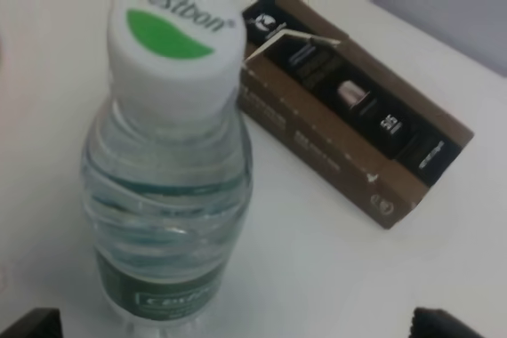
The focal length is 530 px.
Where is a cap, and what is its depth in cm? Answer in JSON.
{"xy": [175, 51], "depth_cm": 12.1}
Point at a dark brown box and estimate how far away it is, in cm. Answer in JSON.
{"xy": [374, 181], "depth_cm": 28.8}
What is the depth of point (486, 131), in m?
0.359
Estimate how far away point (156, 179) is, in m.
0.153
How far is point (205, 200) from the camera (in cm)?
16.2
